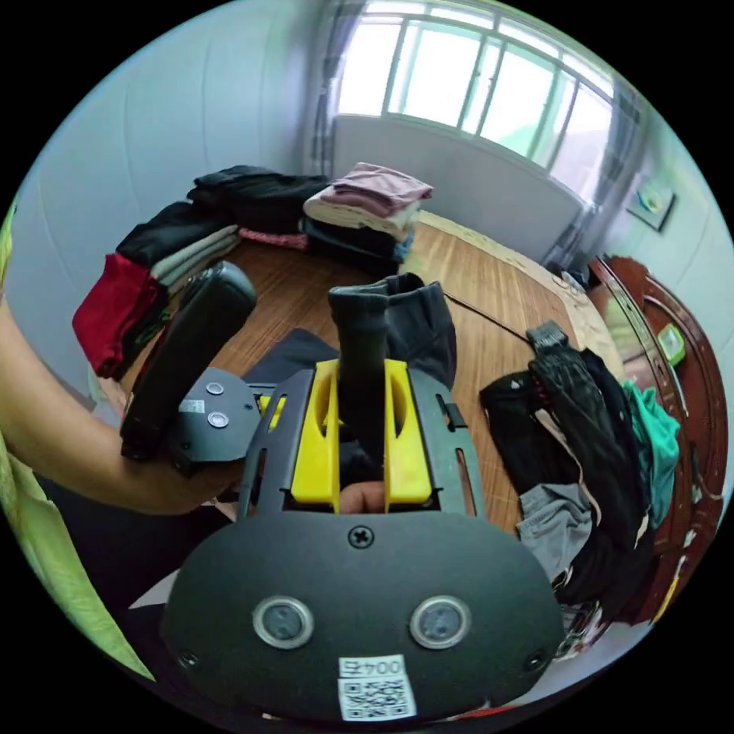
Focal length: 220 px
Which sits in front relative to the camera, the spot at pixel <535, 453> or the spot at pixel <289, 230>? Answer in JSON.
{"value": "spot at pixel <535, 453>"}
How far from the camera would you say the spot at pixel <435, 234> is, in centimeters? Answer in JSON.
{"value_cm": 101.6}
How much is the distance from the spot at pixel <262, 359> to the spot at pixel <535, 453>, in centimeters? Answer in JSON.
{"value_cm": 71.6}
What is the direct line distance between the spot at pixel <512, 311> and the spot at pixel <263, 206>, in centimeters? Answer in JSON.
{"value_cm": 101.3}
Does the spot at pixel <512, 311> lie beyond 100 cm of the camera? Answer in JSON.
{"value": false}
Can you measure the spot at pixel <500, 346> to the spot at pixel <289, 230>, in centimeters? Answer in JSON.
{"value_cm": 82.0}
